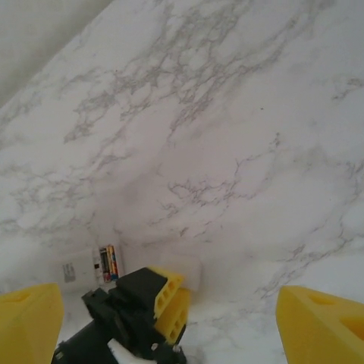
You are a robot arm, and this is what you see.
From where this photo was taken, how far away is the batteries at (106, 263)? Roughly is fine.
~400 millimetres
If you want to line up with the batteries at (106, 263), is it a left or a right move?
left
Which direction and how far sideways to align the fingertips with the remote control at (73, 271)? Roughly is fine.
left by 137 millimetres
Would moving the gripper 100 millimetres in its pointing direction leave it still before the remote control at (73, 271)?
yes
